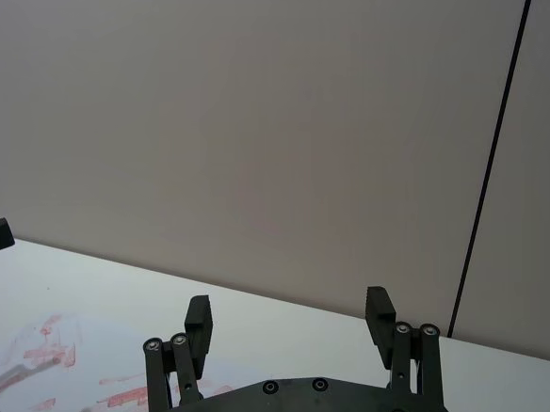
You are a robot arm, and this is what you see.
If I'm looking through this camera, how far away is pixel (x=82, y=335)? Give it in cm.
Its depth is about 42.5 centimeters.
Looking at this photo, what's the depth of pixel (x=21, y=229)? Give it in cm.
63.9 centimeters, roughly.
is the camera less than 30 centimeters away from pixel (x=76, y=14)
no
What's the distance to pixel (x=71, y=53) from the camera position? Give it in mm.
460 millimeters or so.
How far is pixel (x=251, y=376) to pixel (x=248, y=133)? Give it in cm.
Looks like 26.0 centimeters.
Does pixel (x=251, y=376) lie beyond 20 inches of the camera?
no
